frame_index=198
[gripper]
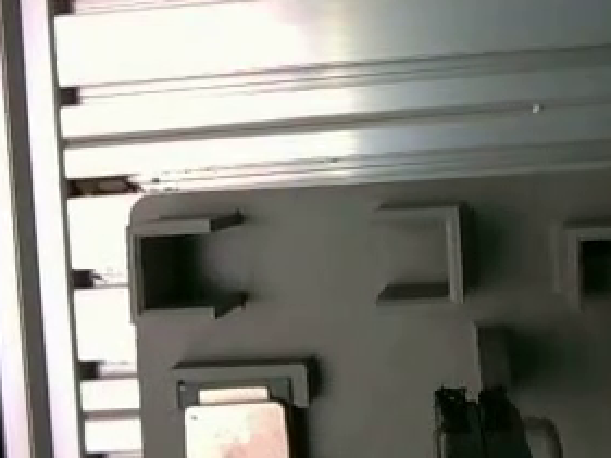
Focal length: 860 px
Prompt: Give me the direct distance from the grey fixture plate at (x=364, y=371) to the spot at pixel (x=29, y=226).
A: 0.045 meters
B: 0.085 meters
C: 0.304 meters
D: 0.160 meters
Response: D: 0.160 meters

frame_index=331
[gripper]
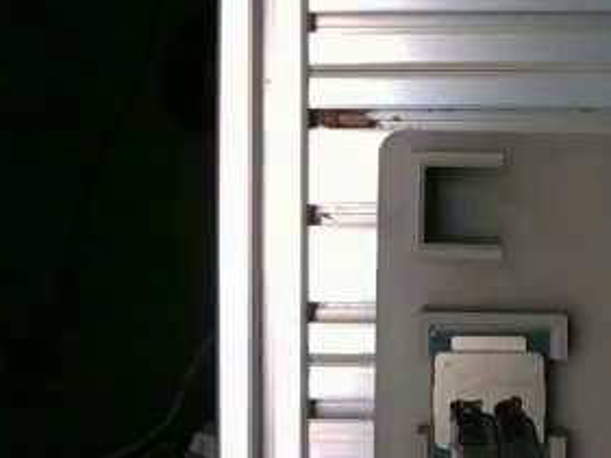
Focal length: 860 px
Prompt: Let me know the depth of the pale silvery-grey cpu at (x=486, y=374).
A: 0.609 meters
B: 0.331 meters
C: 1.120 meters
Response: B: 0.331 meters

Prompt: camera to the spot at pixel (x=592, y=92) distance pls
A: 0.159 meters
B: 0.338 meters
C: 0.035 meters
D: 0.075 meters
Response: B: 0.338 meters

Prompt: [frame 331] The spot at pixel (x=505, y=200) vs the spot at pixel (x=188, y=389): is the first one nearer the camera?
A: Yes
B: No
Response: A: Yes

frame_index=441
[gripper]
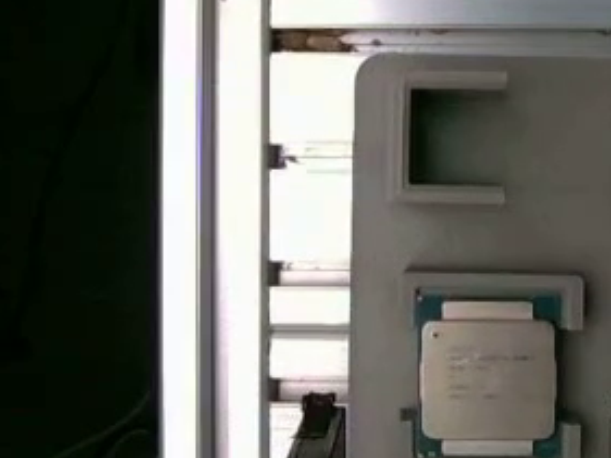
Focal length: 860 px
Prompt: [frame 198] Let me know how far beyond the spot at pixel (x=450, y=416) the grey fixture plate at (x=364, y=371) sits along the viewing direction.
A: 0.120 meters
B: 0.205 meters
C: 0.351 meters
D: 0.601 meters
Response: B: 0.205 meters

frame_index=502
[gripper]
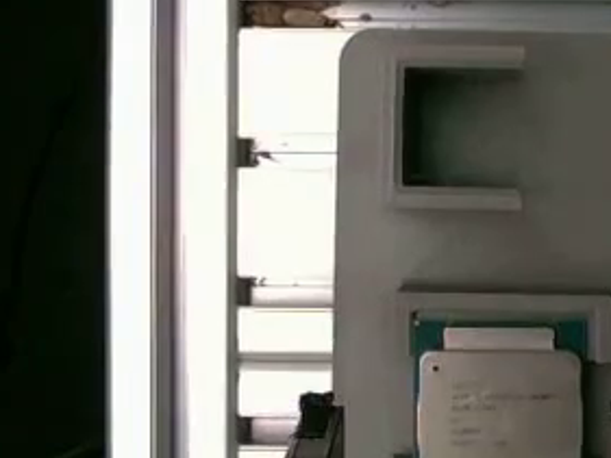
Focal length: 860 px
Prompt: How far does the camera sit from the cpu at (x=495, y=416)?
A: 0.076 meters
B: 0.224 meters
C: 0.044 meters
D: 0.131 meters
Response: B: 0.224 meters

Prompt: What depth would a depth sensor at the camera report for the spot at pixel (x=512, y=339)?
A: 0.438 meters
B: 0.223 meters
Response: B: 0.223 meters

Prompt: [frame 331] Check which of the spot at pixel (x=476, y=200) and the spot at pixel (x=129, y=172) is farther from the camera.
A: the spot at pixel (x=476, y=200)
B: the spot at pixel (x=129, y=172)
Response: B: the spot at pixel (x=129, y=172)

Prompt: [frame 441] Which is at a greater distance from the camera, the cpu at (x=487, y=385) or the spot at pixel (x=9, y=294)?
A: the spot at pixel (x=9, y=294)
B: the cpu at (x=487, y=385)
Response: A: the spot at pixel (x=9, y=294)

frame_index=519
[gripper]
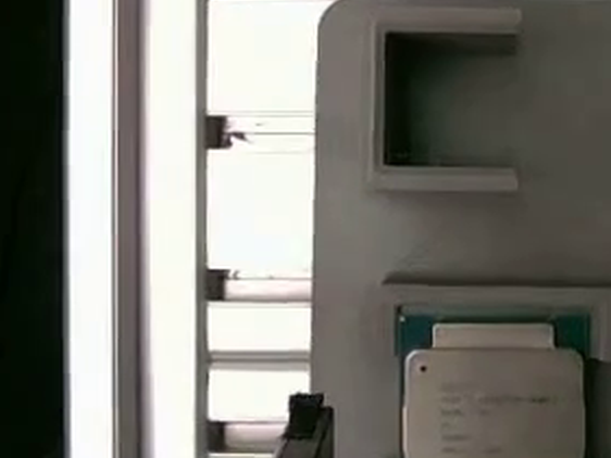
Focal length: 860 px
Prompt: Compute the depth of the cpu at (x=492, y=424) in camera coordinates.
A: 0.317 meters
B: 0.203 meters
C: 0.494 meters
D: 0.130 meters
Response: B: 0.203 meters

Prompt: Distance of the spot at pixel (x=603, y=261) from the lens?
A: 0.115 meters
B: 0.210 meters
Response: B: 0.210 meters

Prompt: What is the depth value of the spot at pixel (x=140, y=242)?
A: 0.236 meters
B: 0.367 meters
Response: A: 0.236 meters

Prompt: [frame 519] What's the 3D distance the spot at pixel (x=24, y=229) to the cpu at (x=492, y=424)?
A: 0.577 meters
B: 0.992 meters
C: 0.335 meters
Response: B: 0.992 meters

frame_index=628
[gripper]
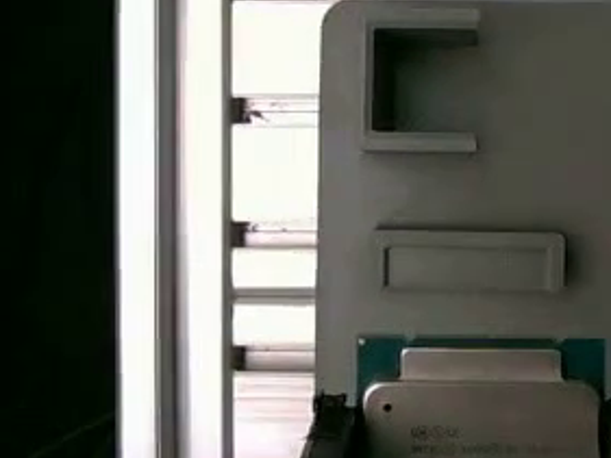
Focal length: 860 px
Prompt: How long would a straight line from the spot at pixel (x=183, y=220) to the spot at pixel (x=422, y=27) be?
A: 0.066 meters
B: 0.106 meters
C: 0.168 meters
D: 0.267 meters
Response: B: 0.106 meters

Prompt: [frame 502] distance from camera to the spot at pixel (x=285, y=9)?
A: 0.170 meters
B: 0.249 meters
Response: B: 0.249 meters

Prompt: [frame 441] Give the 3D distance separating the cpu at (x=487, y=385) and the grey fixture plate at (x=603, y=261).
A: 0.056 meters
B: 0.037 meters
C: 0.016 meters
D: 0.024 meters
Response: A: 0.056 meters

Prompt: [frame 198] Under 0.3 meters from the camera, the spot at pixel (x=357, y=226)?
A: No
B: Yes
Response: A: No

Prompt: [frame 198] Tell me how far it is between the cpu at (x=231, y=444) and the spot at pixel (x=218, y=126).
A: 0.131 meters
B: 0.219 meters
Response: A: 0.131 meters

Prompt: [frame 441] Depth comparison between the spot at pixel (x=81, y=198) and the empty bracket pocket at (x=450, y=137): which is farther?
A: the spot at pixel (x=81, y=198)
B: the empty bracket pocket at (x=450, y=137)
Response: A: the spot at pixel (x=81, y=198)

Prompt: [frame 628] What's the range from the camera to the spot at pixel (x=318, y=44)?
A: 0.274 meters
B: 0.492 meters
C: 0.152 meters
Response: A: 0.274 meters

